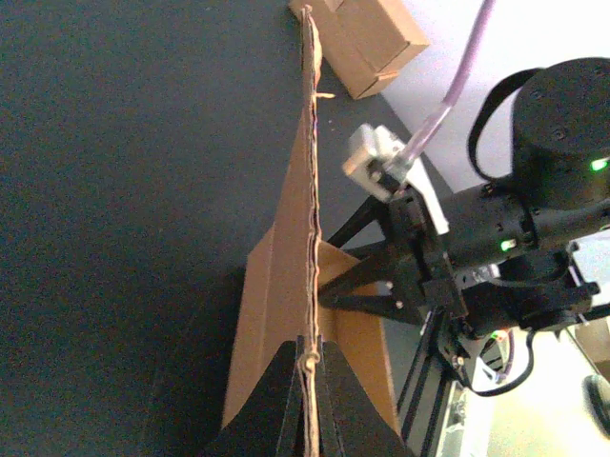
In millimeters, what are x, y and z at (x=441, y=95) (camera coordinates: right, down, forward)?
(243, -242, 665)

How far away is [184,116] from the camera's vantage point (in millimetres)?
334

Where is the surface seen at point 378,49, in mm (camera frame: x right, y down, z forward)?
(105, -261, 536)

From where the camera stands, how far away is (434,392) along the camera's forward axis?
1.280 ft

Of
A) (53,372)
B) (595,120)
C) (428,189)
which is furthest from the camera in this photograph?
(428,189)

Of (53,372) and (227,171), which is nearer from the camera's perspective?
(53,372)

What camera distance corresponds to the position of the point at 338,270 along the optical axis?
30.7 centimetres

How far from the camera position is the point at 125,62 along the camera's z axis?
0.32 metres

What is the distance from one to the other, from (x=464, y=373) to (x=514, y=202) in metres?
0.26

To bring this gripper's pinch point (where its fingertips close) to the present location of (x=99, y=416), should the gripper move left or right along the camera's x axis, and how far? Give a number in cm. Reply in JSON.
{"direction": "left", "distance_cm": 11.1}

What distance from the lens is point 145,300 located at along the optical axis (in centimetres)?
24.1

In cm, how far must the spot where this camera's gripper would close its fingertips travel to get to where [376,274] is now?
16.3

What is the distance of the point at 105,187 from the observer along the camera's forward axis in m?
0.26

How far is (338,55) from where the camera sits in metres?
0.57

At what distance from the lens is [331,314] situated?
31.7cm

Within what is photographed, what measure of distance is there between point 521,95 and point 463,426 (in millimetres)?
348

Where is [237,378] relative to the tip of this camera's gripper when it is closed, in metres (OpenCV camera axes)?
(-0.045, 0.062, 0.146)

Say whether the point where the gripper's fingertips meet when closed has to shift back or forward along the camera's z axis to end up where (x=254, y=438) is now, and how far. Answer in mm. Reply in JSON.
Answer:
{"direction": "back", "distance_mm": 44}

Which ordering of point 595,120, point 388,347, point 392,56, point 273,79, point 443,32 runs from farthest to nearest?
point 443,32 → point 392,56 → point 273,79 → point 388,347 → point 595,120

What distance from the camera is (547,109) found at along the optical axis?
18.3cm

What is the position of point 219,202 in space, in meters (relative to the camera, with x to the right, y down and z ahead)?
(-0.073, -0.025, 0.318)

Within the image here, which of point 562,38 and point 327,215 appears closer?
point 327,215

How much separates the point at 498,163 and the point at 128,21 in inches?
24.25

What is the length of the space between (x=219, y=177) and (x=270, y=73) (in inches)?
7.77

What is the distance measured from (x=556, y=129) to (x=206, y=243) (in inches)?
9.23

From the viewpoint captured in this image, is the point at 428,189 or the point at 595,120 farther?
the point at 428,189

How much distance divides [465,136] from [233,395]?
2.028ft
